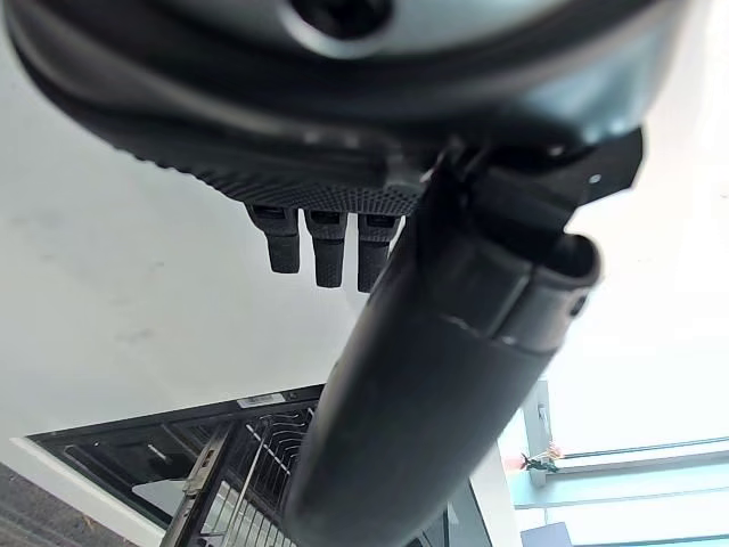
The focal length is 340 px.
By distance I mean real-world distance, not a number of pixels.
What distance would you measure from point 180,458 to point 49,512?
34.8 centimetres

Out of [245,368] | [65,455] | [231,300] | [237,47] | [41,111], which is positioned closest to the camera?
[237,47]

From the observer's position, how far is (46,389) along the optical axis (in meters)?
0.449

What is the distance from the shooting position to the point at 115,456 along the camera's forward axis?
1.782 ft

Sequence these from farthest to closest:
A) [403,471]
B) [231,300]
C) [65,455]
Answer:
[65,455] > [231,300] > [403,471]

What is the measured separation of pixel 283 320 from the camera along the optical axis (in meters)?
0.327

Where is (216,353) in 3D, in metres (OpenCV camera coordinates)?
(-0.174, 0.071, 0.368)

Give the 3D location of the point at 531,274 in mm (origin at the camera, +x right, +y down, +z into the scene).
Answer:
(22, -2, 50)

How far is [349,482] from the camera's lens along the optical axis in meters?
0.070

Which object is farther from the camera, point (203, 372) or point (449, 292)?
point (203, 372)

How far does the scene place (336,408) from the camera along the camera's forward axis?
0.068 m

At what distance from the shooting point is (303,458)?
0.080 meters

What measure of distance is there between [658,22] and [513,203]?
2.4 centimetres

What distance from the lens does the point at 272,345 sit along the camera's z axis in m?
0.350

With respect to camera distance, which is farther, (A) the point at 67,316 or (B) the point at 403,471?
(A) the point at 67,316

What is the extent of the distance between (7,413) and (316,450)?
0.707 metres

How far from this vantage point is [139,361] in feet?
1.286

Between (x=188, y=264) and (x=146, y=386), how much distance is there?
222 mm

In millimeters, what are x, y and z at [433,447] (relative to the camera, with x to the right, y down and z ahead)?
(10, 30, 64)

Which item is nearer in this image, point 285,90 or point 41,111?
point 285,90

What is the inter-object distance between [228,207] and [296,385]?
0.214 m

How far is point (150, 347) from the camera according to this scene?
0.373m

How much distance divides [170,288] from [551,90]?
0.348 metres
